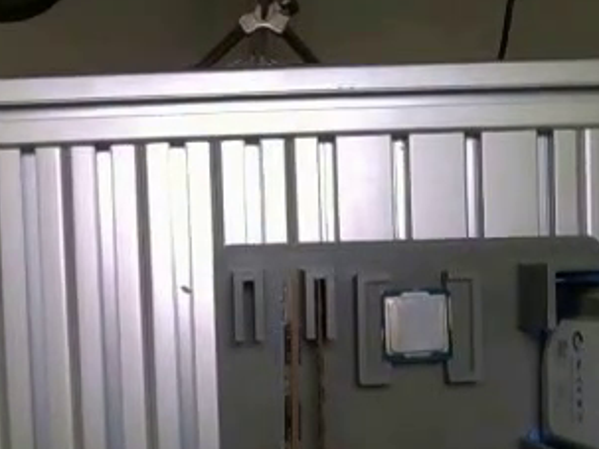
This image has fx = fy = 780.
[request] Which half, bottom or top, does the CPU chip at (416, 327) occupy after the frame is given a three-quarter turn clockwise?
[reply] Top
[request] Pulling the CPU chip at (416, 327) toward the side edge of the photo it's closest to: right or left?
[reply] Right
